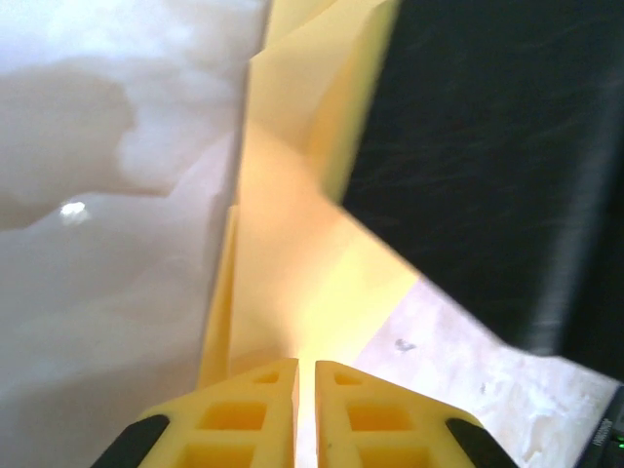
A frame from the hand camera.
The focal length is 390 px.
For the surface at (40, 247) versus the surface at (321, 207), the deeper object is the surface at (321, 207).
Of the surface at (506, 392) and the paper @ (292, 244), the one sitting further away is the surface at (506, 392).
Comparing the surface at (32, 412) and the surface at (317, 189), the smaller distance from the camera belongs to the surface at (32, 412).
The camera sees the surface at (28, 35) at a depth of 66 mm.
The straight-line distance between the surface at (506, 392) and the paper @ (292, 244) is 180 mm.
